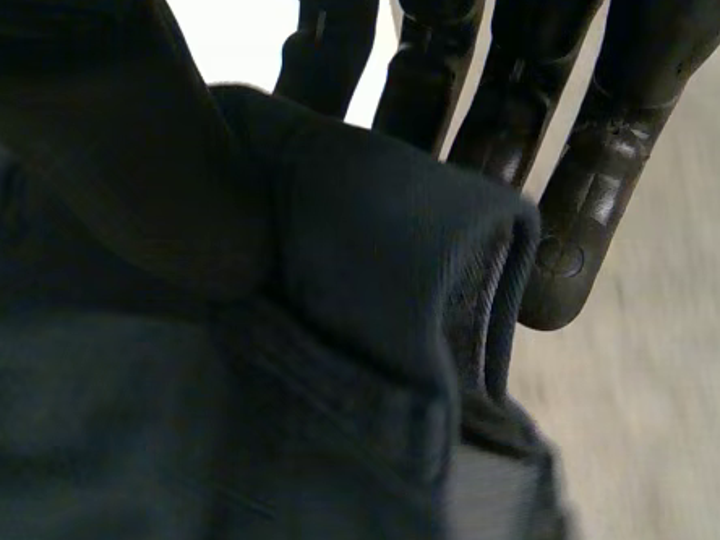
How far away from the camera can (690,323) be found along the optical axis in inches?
22.07

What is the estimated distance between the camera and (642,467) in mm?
561

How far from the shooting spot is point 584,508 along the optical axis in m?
0.578

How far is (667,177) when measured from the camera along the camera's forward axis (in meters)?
0.588

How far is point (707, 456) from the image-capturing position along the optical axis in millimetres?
539

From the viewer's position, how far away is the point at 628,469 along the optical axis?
1.856 feet

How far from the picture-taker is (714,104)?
57.8cm

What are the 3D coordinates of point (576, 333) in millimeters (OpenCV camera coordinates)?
(204, 60, 605)

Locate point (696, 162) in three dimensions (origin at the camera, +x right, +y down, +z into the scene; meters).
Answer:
(0.299, -0.095, 0.578)

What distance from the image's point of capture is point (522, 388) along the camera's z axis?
621mm

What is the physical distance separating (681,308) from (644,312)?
30 millimetres

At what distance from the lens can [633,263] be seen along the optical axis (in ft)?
1.938

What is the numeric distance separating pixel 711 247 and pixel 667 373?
0.117 metres

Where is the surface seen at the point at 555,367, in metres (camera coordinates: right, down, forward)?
(0.187, 0.093, 0.610)
